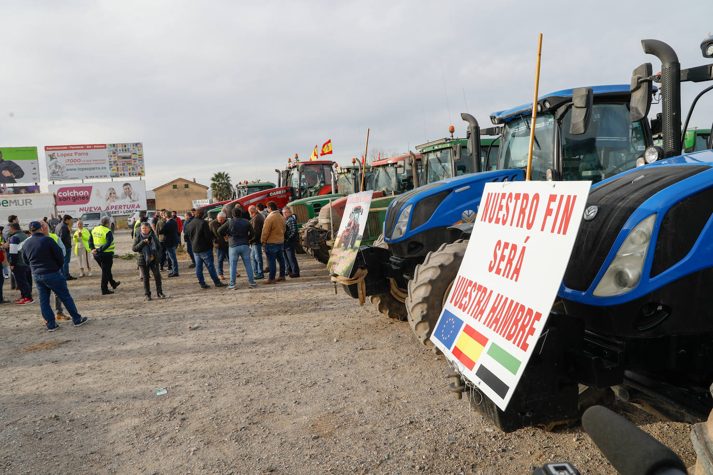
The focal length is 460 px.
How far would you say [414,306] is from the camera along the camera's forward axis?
159 inches

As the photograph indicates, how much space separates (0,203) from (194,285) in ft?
69.4

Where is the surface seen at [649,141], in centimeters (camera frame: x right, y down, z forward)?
(313, -102, 487)

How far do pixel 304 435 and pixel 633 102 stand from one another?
354 centimetres

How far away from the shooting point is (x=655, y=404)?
8.18ft

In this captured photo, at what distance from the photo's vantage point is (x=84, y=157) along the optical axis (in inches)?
1693

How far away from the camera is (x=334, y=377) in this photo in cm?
469

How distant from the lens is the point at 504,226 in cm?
246

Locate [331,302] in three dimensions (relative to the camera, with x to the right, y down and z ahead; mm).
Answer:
(-450, 1165, 8156)

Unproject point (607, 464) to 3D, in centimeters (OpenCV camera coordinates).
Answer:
(162, 147, 295)

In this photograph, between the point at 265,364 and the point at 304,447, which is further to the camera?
the point at 265,364

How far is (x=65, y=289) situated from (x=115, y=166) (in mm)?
42044

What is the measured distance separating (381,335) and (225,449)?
2.90 meters

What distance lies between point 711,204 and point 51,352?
288 inches

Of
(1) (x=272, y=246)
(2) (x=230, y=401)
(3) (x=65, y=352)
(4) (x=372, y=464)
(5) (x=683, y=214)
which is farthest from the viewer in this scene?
(1) (x=272, y=246)

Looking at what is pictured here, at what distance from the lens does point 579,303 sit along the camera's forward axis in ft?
7.97

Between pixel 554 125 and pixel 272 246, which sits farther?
pixel 272 246

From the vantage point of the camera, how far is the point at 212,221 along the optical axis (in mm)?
10961

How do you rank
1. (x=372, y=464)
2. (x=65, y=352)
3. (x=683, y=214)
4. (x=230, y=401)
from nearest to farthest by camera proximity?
(x=683, y=214), (x=372, y=464), (x=230, y=401), (x=65, y=352)

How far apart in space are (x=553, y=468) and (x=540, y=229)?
131 cm

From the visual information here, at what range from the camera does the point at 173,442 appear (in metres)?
3.57

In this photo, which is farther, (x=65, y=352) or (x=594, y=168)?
(x=65, y=352)

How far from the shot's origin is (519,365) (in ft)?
6.60
